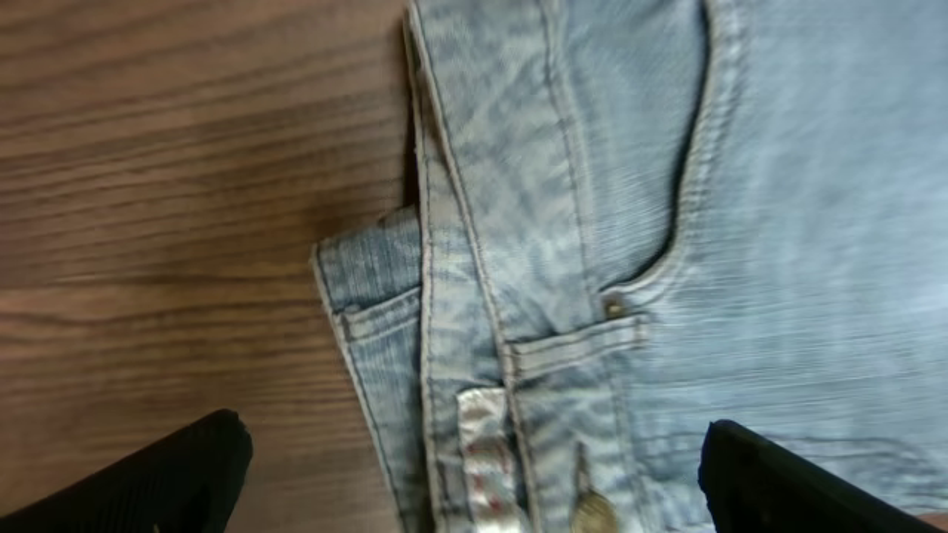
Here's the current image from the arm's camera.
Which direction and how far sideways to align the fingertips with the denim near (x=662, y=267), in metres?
Approximately 0.074 meters to the right.
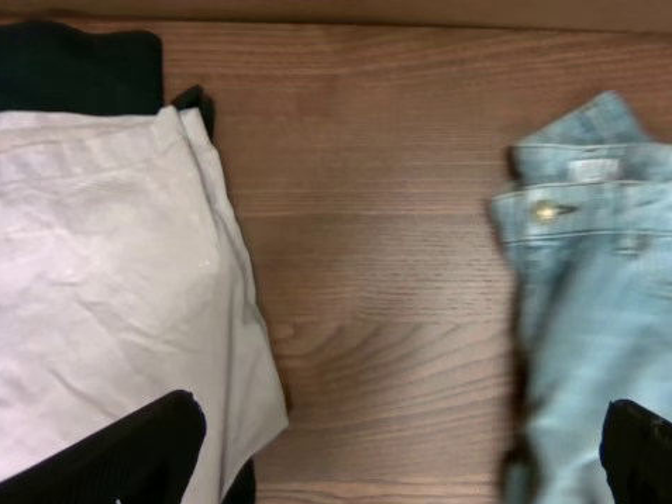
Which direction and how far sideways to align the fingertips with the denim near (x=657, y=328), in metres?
Approximately 0.197 meters to the right.
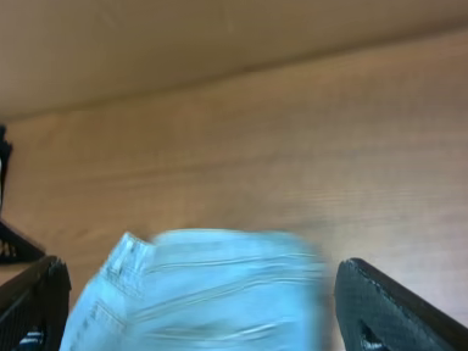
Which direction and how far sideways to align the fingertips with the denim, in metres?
Approximately 0.051 meters to the right.
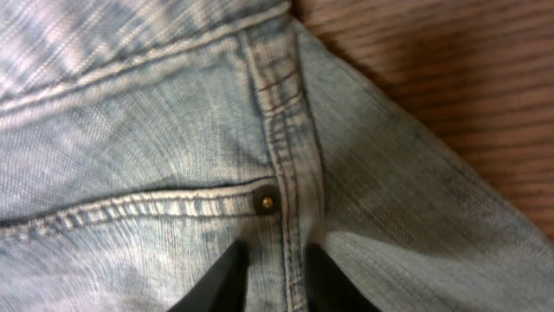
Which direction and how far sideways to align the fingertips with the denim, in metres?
Approximately 0.029 meters to the left.
